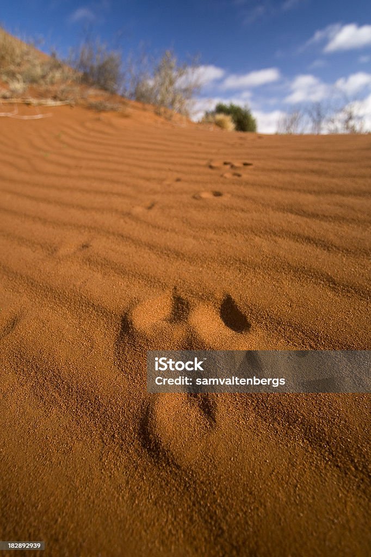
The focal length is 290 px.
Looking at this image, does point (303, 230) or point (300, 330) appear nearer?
point (300, 330)

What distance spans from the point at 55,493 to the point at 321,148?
109 inches

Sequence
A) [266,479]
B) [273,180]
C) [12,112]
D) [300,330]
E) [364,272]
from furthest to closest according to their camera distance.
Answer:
1. [12,112]
2. [273,180]
3. [364,272]
4. [300,330]
5. [266,479]

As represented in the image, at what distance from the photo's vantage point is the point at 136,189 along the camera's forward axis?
6.76ft

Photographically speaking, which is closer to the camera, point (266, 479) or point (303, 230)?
point (266, 479)

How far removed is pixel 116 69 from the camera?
5.68m

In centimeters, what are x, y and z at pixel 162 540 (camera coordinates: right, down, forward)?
(-5, 51, 57)

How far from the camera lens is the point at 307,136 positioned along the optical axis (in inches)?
120

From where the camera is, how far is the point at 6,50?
517 cm

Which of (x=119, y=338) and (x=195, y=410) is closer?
(x=195, y=410)

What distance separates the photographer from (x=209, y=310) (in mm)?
1071

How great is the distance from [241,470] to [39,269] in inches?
47.2

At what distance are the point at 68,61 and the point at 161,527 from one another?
7.58 metres

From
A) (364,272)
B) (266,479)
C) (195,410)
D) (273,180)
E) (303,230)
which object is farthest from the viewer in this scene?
(273,180)

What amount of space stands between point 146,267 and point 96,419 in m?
0.68

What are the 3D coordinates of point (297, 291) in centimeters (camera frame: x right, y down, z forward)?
(42, 5, 109)

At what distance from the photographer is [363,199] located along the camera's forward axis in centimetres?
156

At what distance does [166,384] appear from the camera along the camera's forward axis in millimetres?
854

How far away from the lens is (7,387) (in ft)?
2.91

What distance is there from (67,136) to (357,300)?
11.2ft

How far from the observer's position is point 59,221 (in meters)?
1.76

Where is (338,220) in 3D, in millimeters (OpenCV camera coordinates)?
(757, -288, 1438)

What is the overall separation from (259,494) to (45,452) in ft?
1.71
